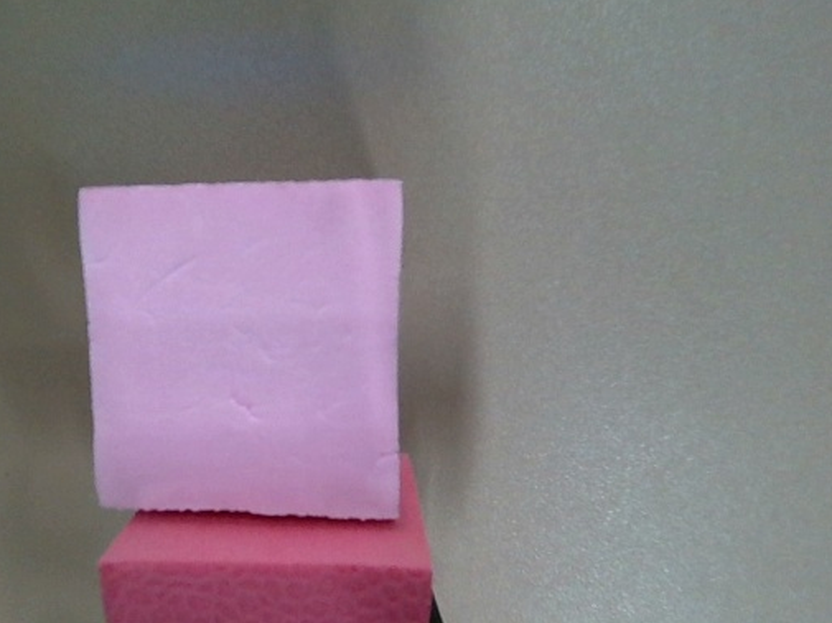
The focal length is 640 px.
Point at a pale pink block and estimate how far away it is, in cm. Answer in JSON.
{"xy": [243, 299], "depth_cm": 12.0}
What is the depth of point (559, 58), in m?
0.16
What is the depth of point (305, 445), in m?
0.12
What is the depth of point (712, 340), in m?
0.16
